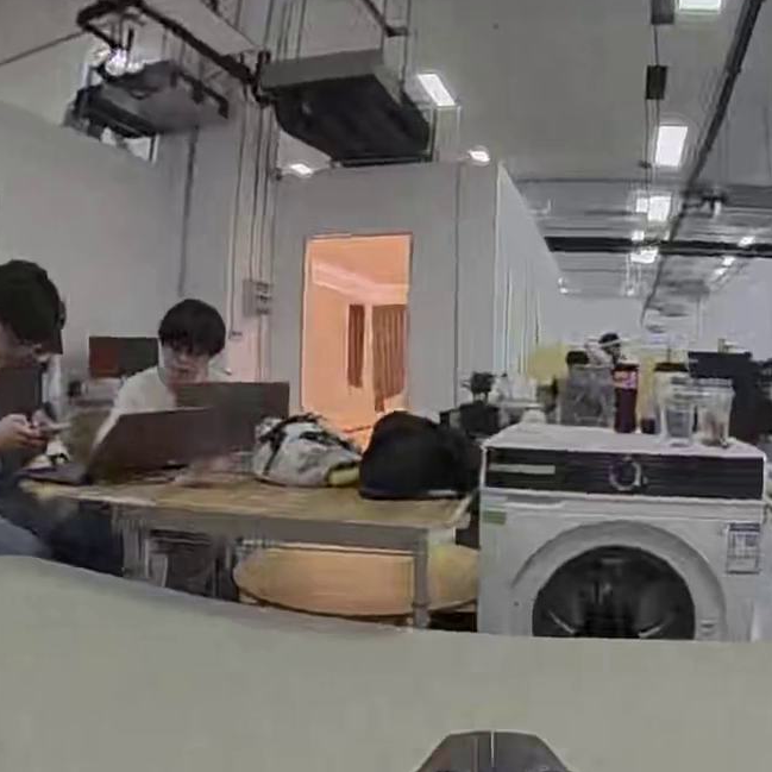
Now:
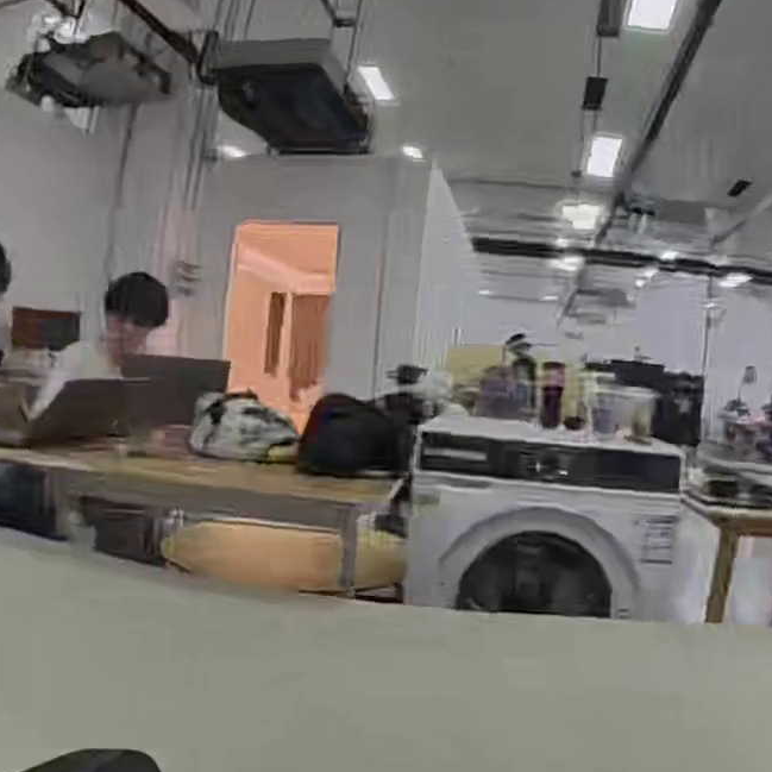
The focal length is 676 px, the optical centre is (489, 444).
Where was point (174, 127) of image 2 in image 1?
[236, 149]
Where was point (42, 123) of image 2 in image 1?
[104, 155]
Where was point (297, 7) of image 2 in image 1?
[347, 20]
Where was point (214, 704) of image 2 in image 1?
[258, 756]
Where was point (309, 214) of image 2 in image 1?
[379, 225]
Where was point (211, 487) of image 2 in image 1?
[269, 516]
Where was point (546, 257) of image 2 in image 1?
[622, 251]
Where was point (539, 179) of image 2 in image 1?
[608, 172]
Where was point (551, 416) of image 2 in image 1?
[626, 421]
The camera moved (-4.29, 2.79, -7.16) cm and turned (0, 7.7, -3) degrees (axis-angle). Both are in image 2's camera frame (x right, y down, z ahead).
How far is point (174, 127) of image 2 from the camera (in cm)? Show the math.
Same point in image 1: (236, 149)
Lens distortion: too large to triangulate
Estimated depth ≈ 557.2 cm
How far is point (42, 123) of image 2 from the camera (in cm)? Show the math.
Same point in image 1: (104, 155)
Lens distortion: too large to triangulate
Estimated depth ≈ 461.5 cm
